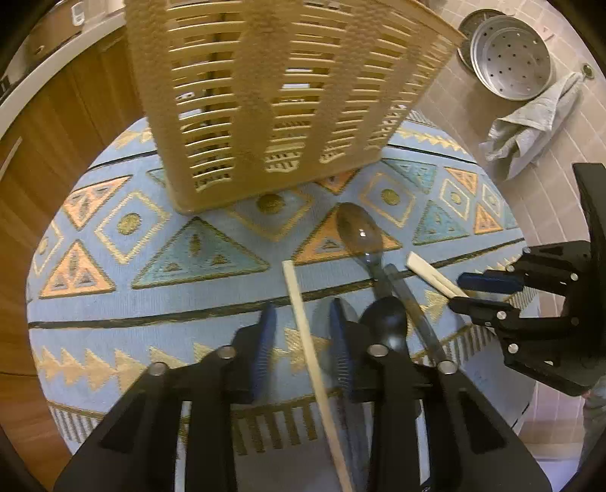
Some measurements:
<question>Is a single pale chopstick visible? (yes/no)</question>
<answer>yes</answer>
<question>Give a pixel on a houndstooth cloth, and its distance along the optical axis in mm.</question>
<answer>houndstooth cloth not found</answer>
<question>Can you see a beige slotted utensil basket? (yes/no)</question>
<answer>yes</answer>
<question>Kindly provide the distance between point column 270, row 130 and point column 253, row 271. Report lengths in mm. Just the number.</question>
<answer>81</answer>
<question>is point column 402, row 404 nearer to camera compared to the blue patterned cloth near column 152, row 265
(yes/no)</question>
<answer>yes</answer>
